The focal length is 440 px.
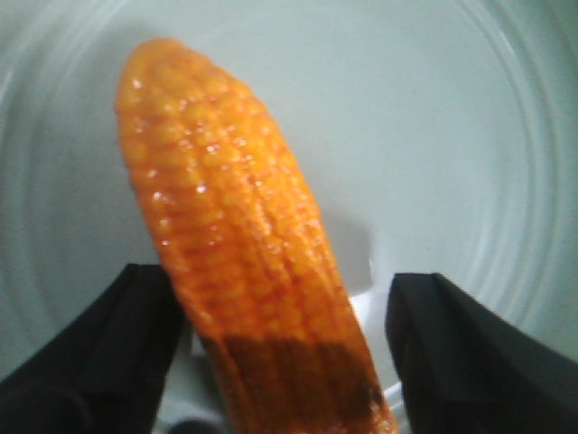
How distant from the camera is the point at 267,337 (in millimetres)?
98

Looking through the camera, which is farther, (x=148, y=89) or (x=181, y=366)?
(x=181, y=366)

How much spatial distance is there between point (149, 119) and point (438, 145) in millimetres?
95

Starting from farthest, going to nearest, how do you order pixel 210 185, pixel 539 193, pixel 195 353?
pixel 539 193
pixel 195 353
pixel 210 185

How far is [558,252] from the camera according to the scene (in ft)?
0.493

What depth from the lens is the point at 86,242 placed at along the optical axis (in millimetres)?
123

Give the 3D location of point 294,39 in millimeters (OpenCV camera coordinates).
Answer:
(1, -47, 132)

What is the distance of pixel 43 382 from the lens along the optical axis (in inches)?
2.83

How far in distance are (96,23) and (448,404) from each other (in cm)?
11.7

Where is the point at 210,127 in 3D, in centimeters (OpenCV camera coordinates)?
(-1.7, -1.5, 9.6)

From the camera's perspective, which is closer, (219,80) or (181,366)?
(219,80)

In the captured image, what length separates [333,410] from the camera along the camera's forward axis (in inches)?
4.06

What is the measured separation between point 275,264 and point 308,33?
0.073 metres

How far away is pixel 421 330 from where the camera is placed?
8.9 centimetres

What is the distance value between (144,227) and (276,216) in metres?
0.047

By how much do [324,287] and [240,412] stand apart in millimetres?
34

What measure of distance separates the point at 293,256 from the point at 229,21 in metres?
0.071

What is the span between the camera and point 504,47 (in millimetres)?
145

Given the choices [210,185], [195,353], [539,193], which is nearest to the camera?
[210,185]

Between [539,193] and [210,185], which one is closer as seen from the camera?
[210,185]

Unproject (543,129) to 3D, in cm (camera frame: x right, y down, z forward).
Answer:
(8.4, -2.2, 14.9)

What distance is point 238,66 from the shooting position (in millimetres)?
129

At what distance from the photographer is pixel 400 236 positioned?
0.147 meters
